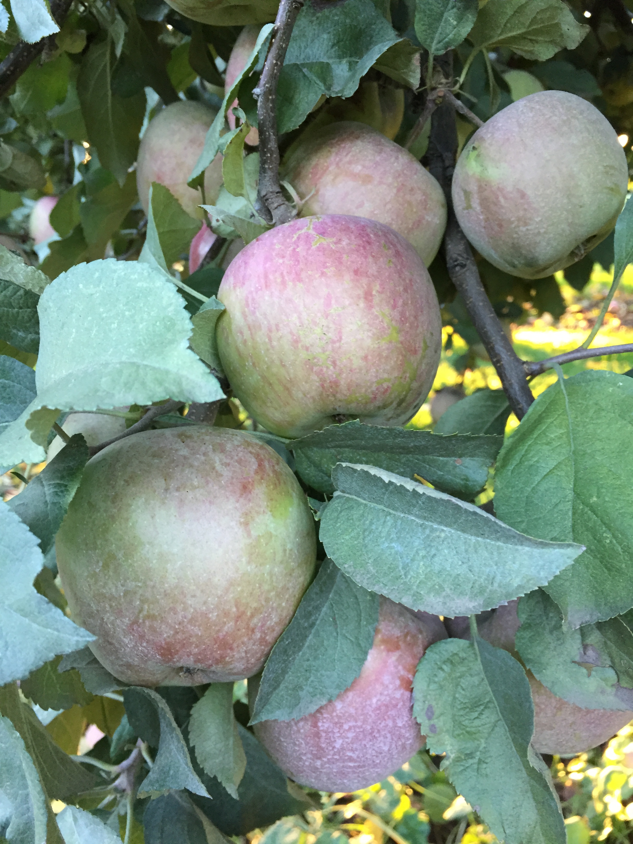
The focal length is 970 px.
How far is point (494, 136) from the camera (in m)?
0.345
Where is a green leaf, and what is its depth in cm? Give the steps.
Position in the image: (429, 544)
Endpoints: (322, 511), (548, 580)
Size in pixels = sqrt((548 - 322)**2 + (580 - 511)**2) = 236 px
Real size ~ 6.9 cm
Distance = focal length * real size / size in pixels = 970 * 6.9 / 236 = 28.4 cm
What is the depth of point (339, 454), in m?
0.308
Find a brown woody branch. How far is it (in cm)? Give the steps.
Position in the image: (467, 262)
Endpoints: (439, 59), (517, 416)
Size in pixels = sqrt((517 - 439)**2 + (416 - 59)**2) = 365 px
Real size ~ 14.5 cm
Distance = focal length * real size / size in pixels = 970 * 14.5 / 365 = 38.5 cm
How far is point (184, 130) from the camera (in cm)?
43.5
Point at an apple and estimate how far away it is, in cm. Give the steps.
Position in the image: (185, 555)
Endpoints: (134, 684), (233, 430)
Size in pixels = sqrt((233 - 134)**2 + (684 - 430)**2) = 273 px
Real size ~ 8.3 cm
Distance = focal length * real size / size in pixels = 970 * 8.3 / 273 = 29.5 cm
